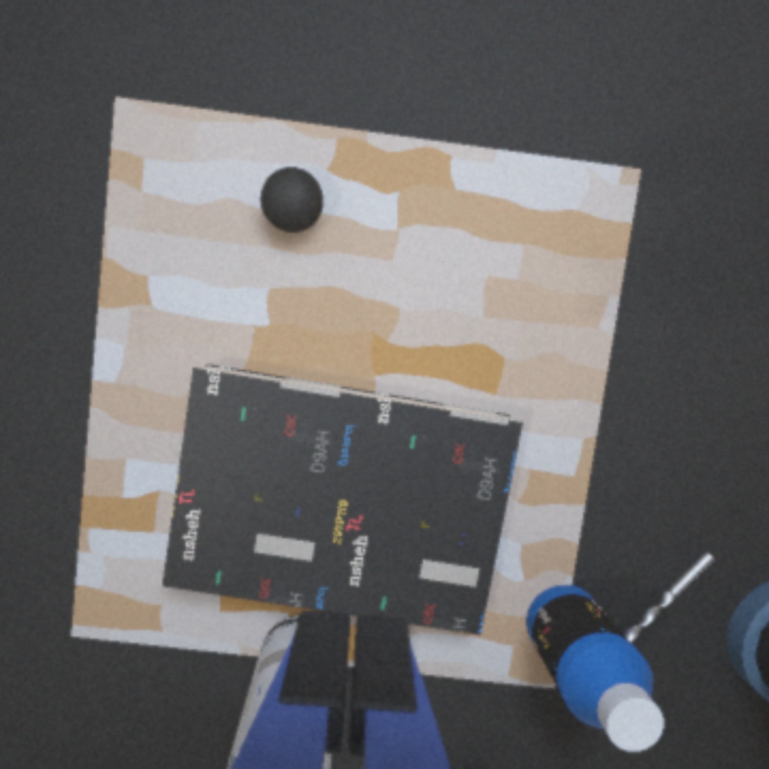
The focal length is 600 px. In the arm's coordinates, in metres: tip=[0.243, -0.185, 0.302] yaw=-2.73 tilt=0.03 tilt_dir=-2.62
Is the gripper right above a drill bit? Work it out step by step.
Drill bit: pixel (671, 594)
Spot straight below the gripper: (354, 401)
Offset right in the image ~ 0.232 m
Offset up in the image ~ -0.128 m
Image right, in the arm's axes = (cos(yaw), sin(yaw)) = (cos(-2.73), sin(-2.73)) = (-0.916, -0.400)
Image up, in the arm's axes = (-sin(yaw), cos(yaw)) = (0.400, -0.916)
Move = offset right * image right + offset up * image up = 0.232 * (-0.916, -0.400) + (-0.128) * (0.400, -0.916) = (-0.264, 0.024) m
Goal = tip + move = (0.243, -0.185) + (-0.264, 0.024) = (-0.021, -0.161) m
Length of the move = sqrt((-0.264)**2 + 0.024**2) = 0.265 m
Lined up (within 0.02 m)? 0.265 >= 0.02, so no
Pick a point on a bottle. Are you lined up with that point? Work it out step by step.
Bottle: pixel (594, 667)
Spot straight below the gripper: (354, 401)
Offset right in the image ~ 0.145 m
Offset up in the image ~ -0.137 m
Image right, in the arm's axes = (cos(yaw), sin(yaw)) = (cos(-2.73), sin(-2.73)) = (-0.916, -0.400)
Image up, in the arm's axes = (-sin(yaw), cos(yaw)) = (0.400, -0.916)
Move = offset right * image right + offset up * image up = 0.145 * (-0.916, -0.400) + (-0.137) * (0.400, -0.916) = (-0.188, 0.067) m
Goal = tip + move = (0.243, -0.185) + (-0.188, 0.067) = (0.055, -0.118) m
Length of the move = sqrt((-0.188)**2 + 0.067**2) = 0.200 m
Lined up (within 0.02 m)? 0.200 >= 0.02, so no
